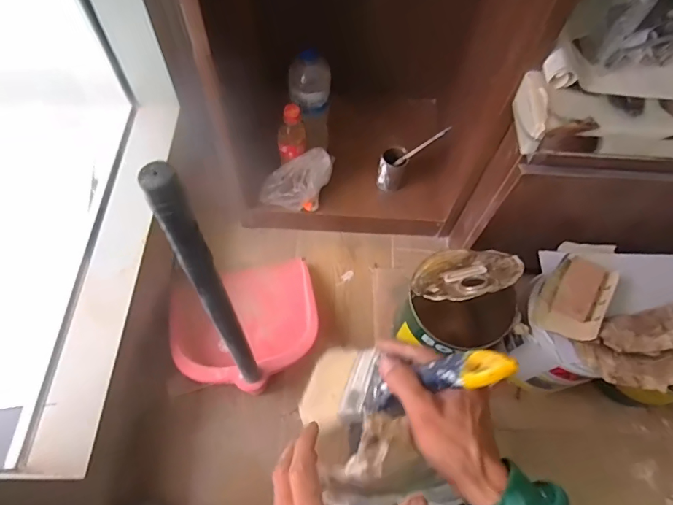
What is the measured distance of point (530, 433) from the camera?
80.6 centimetres

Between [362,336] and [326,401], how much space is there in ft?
1.441

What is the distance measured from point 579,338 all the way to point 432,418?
41.5 cm

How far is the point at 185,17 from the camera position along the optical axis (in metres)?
0.533

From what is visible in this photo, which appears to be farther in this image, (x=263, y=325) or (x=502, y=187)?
(x=263, y=325)

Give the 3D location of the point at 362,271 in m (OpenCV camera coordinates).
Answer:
(0.052, 0.040, 0.943)

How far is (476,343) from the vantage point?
842 millimetres

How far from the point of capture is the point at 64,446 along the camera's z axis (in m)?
0.640

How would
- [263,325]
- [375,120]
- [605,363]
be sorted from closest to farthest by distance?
[605,363] → [263,325] → [375,120]

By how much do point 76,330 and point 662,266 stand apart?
906mm

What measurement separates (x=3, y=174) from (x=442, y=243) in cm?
123.4

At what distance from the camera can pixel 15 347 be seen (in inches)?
46.56

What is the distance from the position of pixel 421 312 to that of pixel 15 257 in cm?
113.6

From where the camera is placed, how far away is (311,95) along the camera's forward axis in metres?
0.818

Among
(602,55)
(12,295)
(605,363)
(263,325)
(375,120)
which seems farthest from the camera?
(12,295)

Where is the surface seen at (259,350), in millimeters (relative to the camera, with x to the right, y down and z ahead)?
(-143, 183, 841)

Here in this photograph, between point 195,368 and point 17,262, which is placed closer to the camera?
point 195,368

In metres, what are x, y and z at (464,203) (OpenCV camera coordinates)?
(0.235, -0.089, 0.844)

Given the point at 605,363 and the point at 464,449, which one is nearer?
the point at 464,449

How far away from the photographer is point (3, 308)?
46.65 inches

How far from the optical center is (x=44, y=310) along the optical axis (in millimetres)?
1269

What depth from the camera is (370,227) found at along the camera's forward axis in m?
0.989

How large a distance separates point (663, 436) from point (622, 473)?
0.110m
